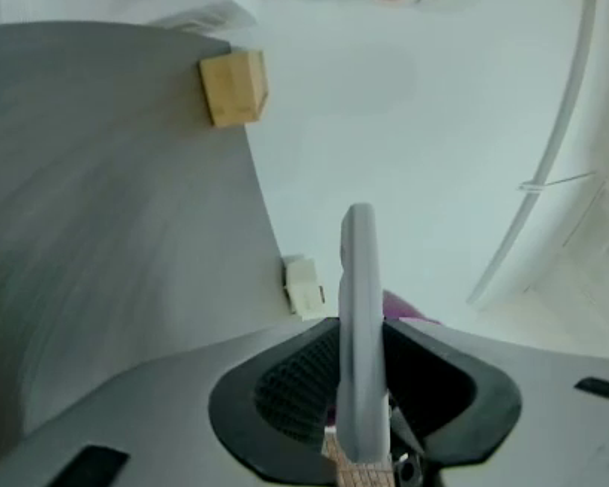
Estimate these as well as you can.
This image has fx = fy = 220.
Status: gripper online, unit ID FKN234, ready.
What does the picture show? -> A black-fingered gripper holds a long, slim white object, with a grey surface, boxes and a pale wall behind it.
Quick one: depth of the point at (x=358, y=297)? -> 11.8 cm
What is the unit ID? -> FKN234
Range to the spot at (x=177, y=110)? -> 24.7 cm
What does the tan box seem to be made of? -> It seems to be made of cardboard.
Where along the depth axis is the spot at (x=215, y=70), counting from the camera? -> 29.3 cm
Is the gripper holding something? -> Yes, it is.
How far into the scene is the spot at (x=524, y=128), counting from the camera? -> 57.4 cm
